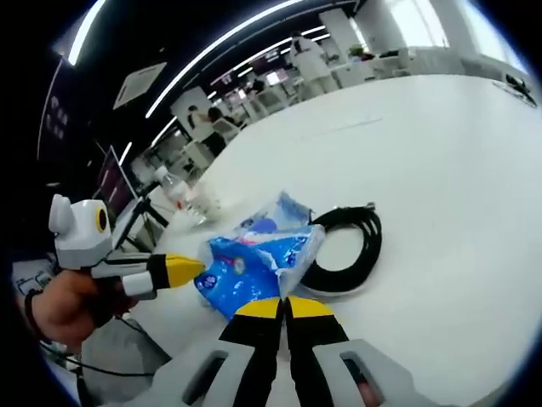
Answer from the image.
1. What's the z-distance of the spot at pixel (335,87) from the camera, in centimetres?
222.9 centimetres
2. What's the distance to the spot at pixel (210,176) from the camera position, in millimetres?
711 millimetres
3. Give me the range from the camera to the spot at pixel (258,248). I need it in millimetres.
156 millimetres
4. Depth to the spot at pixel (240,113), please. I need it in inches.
130.3 inches
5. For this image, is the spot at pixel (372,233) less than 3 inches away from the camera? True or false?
false
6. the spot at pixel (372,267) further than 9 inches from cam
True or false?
false
